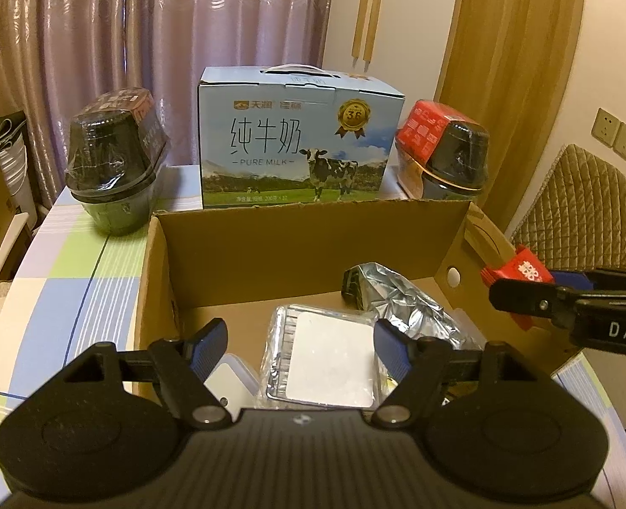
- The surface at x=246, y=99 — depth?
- 33.6 centimetres, roughly.
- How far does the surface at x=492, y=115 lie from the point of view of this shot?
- It's 62.9 centimetres away.
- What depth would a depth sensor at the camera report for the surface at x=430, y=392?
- Its depth is about 6.8 centimetres.
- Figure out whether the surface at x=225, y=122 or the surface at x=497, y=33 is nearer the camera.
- The surface at x=225, y=122, by the look of it.
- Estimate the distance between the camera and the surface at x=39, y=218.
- That's 108.8 centimetres.
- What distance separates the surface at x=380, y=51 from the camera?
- Its depth is about 73.7 centimetres.
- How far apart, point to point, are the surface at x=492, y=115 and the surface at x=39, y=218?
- Close to 185.6 centimetres.
